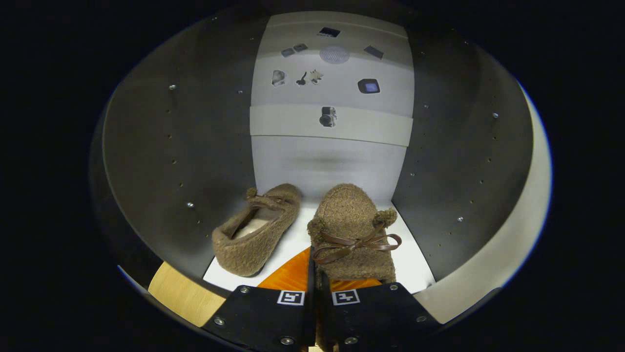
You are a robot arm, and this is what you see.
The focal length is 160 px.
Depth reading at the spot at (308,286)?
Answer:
Roughly 0.075 m.
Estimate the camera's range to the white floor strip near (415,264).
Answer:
Roughly 0.187 m.
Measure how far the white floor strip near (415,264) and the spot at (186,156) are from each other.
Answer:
Roughly 0.372 m.
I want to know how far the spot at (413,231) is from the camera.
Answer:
Roughly 0.255 m.
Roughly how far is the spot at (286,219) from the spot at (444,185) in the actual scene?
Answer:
Roughly 0.251 m.
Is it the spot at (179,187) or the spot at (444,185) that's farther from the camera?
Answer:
The spot at (444,185).
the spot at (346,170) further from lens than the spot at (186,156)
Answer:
Yes.
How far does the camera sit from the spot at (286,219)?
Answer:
Roughly 0.237 m.
